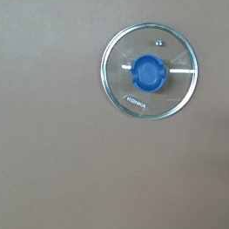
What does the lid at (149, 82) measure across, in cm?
17.2 cm
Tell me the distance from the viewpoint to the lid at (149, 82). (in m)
0.557 m
